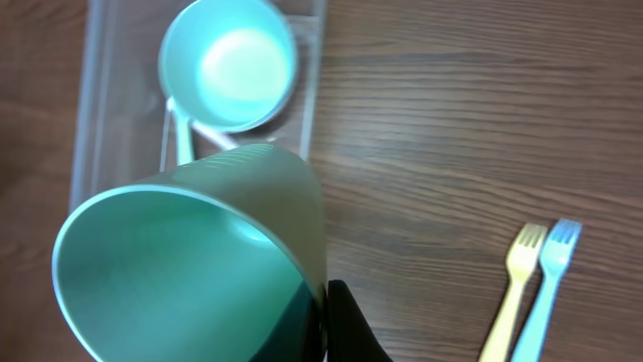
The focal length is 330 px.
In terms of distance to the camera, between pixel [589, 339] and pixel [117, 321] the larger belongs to pixel [589, 339].
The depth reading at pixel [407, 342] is 33 cm.
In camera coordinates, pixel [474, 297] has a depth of 32 cm.
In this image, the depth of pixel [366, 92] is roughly 33 cm.
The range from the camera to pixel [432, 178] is 32 cm.
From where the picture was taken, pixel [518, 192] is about 31 cm away.
